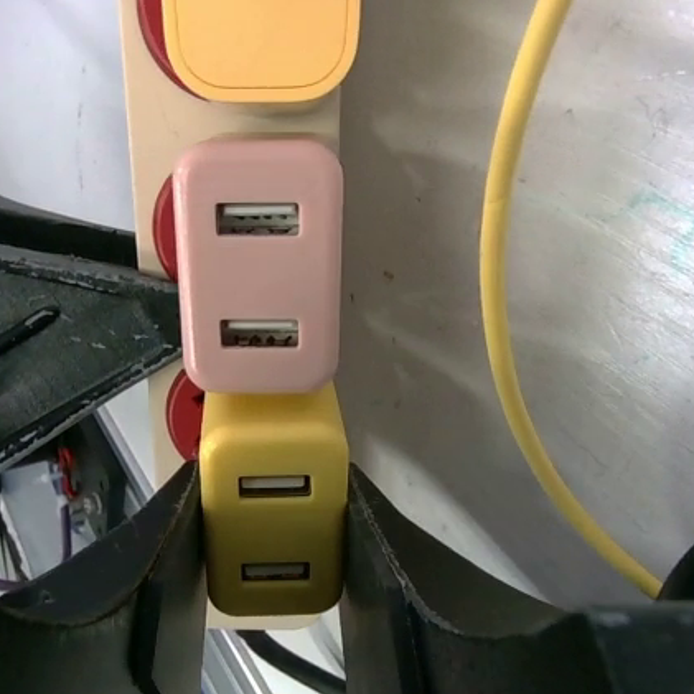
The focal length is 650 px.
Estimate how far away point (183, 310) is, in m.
0.108
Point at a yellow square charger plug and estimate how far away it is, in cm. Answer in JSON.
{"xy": [272, 459], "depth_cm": 11.3}
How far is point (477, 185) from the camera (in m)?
0.129
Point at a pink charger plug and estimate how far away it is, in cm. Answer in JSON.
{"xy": [257, 200], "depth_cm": 10.0}
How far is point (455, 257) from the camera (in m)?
0.138
